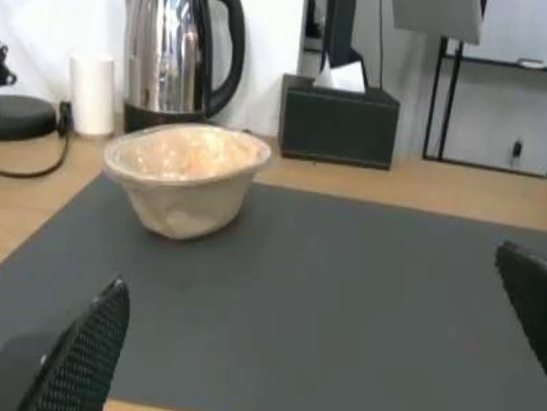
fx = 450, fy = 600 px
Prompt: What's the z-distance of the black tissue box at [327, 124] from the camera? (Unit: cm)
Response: ~77.3 cm.

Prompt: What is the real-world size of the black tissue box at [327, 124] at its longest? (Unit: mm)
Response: ~204 mm.

